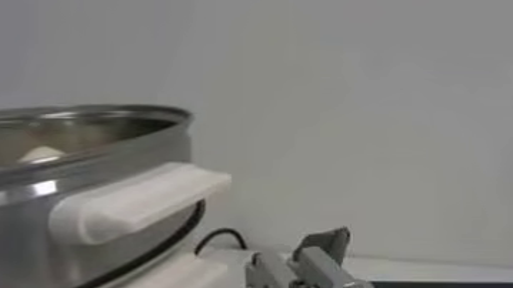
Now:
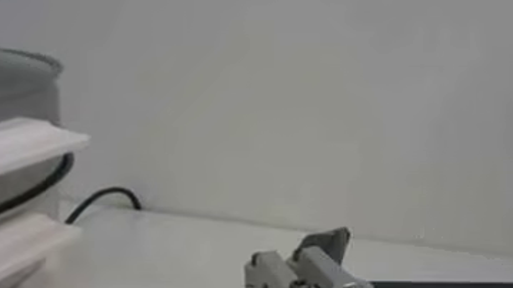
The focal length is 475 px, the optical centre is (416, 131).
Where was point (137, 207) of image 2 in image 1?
[243, 246]
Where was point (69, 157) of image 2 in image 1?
[201, 201]
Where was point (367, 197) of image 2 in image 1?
[467, 222]
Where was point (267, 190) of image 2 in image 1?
[367, 221]
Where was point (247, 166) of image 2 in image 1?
[346, 199]
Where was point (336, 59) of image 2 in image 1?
[426, 85]
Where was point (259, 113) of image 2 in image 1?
[354, 146]
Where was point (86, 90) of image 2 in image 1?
[193, 139]
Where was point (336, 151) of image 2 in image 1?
[432, 178]
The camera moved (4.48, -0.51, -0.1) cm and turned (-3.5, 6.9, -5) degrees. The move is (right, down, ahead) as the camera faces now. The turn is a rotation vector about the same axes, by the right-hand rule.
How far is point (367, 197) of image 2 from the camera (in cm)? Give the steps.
In image 1: (467, 222)
Lens distortion: small
Corrected for the turn = (467, 222) rotated by (3.5, -6.9, 5) degrees = (403, 193)
Shift in x = 403 - 367 = 36 px
Pixels from centre = 403 - 416 = -13 px
Depth = (focal length * move right - pixels from centre * move ahead) / shift = (475 * 4.48 - (-13) * (-0.1)) / 36 = (2128 - 1.3) / 36 = 2126.7 / 36 = 59.1 cm
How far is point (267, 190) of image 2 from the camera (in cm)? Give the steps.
In image 1: (367, 221)
Lens distortion: small
Corrected for the turn = (367, 221) rotated by (3.5, -6.9, 5) degrees = (302, 186)
Shift in x = 302 - 267 = 35 px
Pixels from centre = 302 - 416 = -114 px
Depth = (focal length * move right - pixels from centre * move ahead) / shift = (475 * 4.48 - (-114) * (-0.1)) / 35 = (2128 - 11.4) / 35 = 2116.6 / 35 = 60.5 cm
